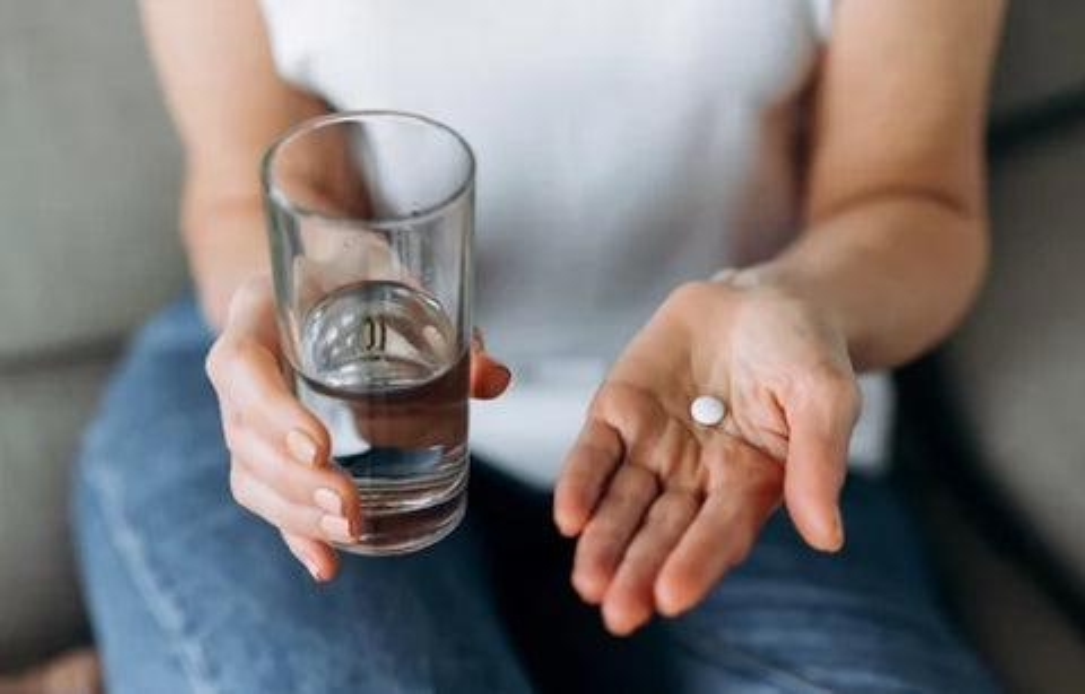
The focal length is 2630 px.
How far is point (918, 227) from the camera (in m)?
0.987
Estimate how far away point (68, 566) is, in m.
1.142
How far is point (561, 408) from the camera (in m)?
1.022
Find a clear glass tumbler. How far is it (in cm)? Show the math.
Pixel: (380, 306)
Edge pixels: (358, 111), (412, 550)
Span in the image = √((412 − 358)² + (550 − 111)²) = 442 px
Actual span ≈ 14.0 cm
Distance from the camera = focal length × actual span / span in the image = 2630 × 14.0 / 442 = 83.3 cm
